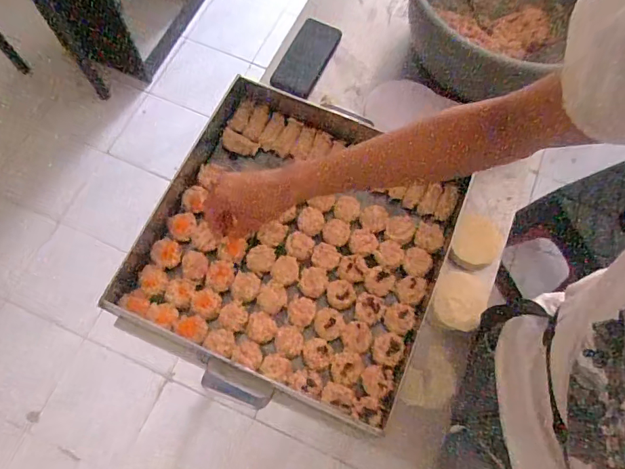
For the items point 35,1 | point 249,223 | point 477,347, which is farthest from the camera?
point 35,1

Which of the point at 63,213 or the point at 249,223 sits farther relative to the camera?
the point at 63,213

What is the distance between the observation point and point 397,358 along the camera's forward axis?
0.618m

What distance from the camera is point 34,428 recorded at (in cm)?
141.3

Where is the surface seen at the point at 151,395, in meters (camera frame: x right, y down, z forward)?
(-0.544, 0.544, 1.496)

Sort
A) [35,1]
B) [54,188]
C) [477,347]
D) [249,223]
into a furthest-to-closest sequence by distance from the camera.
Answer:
[54,188] → [35,1] → [249,223] → [477,347]

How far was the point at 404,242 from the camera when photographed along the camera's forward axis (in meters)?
0.679

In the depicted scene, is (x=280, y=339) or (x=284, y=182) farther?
(x=284, y=182)

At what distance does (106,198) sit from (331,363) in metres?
1.331

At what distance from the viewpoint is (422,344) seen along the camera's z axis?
0.626 meters

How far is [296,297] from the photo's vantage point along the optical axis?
649 mm

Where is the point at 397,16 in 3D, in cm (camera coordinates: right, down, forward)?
(18.3, -46.8, 95.1)

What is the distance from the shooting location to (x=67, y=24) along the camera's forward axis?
151.8cm

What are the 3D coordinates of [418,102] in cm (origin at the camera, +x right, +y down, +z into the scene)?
(19.6, -24.5, 81.8)

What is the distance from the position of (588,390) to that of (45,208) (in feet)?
5.629

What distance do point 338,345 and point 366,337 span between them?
0.041m

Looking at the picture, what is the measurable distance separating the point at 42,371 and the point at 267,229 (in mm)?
1362

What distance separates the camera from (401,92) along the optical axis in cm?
80.5

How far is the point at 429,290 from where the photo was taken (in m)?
0.650

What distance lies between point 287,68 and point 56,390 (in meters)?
1.372

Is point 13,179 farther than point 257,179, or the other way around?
point 13,179

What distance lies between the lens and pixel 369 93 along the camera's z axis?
32.15 inches

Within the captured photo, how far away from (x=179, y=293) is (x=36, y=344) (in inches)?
51.63
